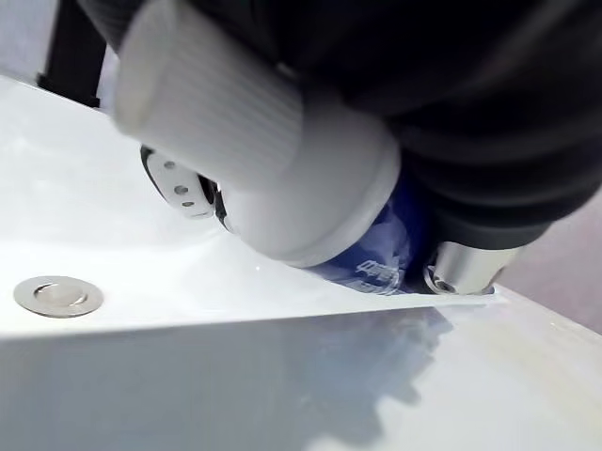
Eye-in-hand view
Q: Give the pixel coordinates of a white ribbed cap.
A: 281,166
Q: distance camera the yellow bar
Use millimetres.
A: No yellow bar visible
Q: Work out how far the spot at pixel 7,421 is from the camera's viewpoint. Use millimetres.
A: 100
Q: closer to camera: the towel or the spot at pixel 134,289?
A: No towel visible
